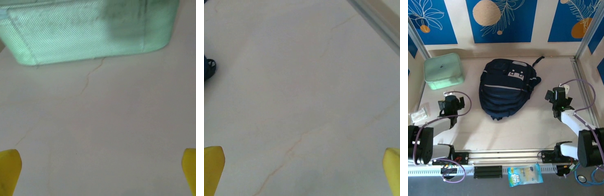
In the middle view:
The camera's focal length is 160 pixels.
Question: Give the depth of the metal rail at (392, 32) relative to the camera. A rough figure will do. Use a full sentence.
Answer: In this image, the depth of the metal rail at (392, 32) is roughly 28 cm.

Question: Give the depth of pixel (225, 143) relative to the camera. A rough figure will do. Use a full sentence.
Answer: In this image, the depth of pixel (225, 143) is roughly 19 cm.

Question: Give the depth of pixel (246, 8) relative to the camera. A rough figure will do. Use a full sentence.
Answer: In this image, the depth of pixel (246, 8) is roughly 31 cm.

Question: Give the depth of pixel (310, 15) relative to the camera. A rough figure will do. Use a full sentence.
Answer: In this image, the depth of pixel (310, 15) is roughly 30 cm.

Question: Give the depth of pixel (294, 8) relative to the camera. A rough figure will do. Use a full sentence.
Answer: In this image, the depth of pixel (294, 8) is roughly 31 cm.

Question: Give the depth of pixel (322, 154) relative to the camera. A rough figure will do. Use a full sentence.
Answer: In this image, the depth of pixel (322, 154) is roughly 18 cm.

